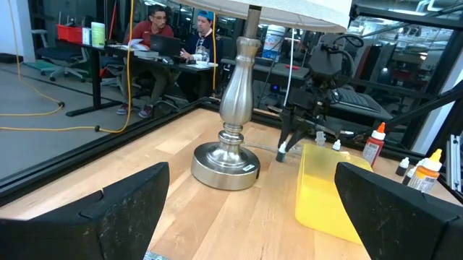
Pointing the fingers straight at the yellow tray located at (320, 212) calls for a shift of 122 mm to the right and 180 mm down.
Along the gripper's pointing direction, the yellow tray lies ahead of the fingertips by 196 mm.
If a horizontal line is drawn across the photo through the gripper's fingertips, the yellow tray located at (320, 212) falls below it.
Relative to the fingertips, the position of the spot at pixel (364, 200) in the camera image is lower.
